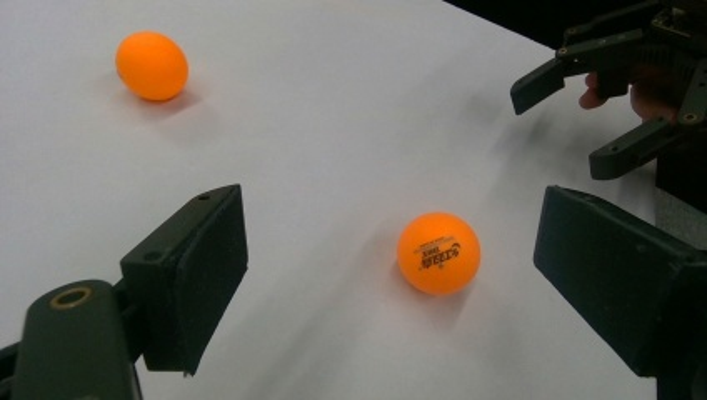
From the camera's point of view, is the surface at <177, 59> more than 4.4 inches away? Yep.
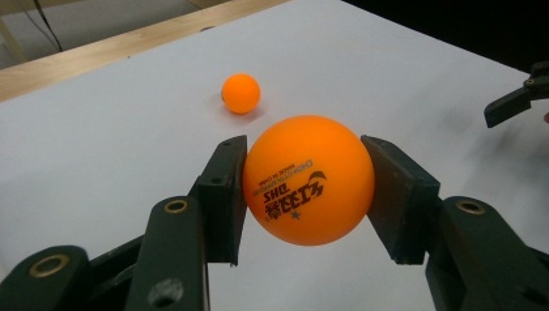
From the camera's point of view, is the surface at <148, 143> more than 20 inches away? Nope.
